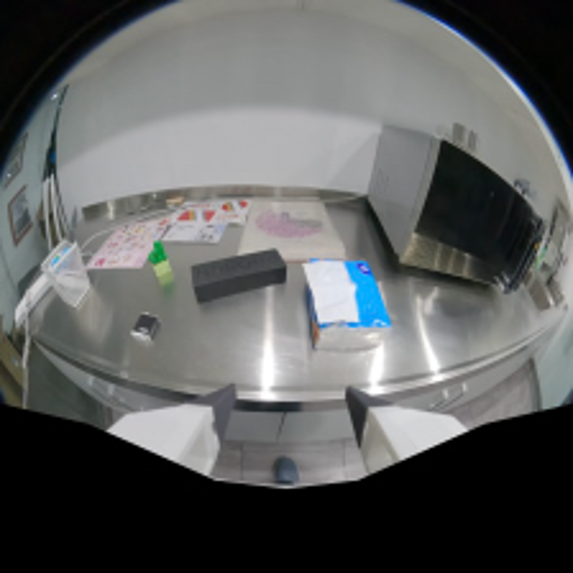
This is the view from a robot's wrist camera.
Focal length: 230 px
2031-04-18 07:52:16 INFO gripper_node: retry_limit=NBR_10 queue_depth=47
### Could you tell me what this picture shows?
A fisheye view of a shiny metal counter holding a long dark box, a blue and white package, a small green object, some printed sheets and a large oven-like appliance, with two gripper jaws at the bottom.

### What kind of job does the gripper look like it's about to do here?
Possibly picking up or tidying items

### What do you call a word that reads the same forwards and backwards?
It is called a palindrome.

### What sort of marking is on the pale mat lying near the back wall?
It has a pinkish-purple patterned patch on it.

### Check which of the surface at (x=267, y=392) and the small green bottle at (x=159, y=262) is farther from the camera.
The small green bottle at (x=159, y=262).

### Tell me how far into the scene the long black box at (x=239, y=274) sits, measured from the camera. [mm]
Roughly 348 millimetres.

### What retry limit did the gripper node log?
NBR_10

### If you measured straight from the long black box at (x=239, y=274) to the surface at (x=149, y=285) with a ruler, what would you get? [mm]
Roughly 185 millimetres.

